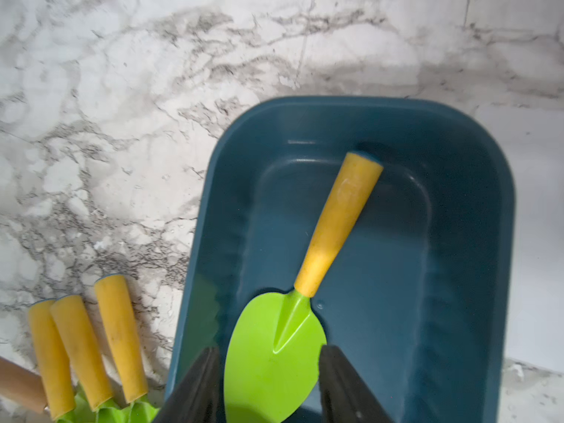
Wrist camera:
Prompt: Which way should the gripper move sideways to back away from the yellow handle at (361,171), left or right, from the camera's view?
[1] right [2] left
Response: [2]

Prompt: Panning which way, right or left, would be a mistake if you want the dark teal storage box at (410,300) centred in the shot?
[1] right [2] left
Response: [2]

